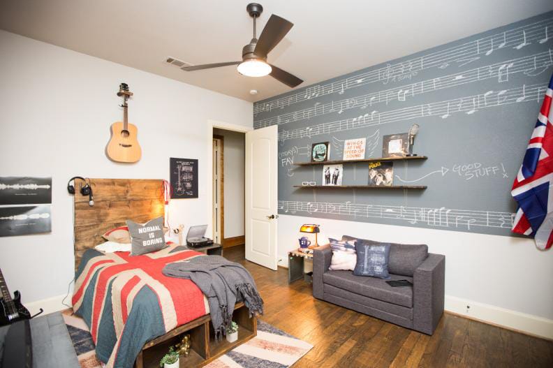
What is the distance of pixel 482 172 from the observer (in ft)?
8.68

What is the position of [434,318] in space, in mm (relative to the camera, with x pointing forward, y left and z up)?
(2480, -1472, -1254)

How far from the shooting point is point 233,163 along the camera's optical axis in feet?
19.9

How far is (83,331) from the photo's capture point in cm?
246

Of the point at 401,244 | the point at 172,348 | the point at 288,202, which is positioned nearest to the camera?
the point at 172,348

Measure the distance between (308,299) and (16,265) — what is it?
3.05 meters

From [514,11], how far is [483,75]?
0.54 metres

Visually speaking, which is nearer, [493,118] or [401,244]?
[493,118]

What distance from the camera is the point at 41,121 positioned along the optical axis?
2775 millimetres

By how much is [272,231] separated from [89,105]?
2.92 metres

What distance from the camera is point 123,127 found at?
127 inches

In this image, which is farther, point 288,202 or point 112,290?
point 288,202

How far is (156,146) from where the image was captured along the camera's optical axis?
11.9 ft

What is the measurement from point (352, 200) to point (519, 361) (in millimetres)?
2087

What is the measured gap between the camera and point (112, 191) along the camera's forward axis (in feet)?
10.6

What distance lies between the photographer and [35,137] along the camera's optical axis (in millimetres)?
2744

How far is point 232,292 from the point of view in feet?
7.22

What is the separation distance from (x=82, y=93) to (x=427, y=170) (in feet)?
13.0

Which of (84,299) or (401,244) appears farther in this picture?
(401,244)

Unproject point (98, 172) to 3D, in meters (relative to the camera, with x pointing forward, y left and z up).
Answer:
(3.13, 2.10, 0.13)

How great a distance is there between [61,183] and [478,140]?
437 centimetres

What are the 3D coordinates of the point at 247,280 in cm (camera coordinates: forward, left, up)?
(237, 26, -86)

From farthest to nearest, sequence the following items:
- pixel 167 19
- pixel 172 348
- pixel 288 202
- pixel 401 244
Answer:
1. pixel 288 202
2. pixel 401 244
3. pixel 167 19
4. pixel 172 348
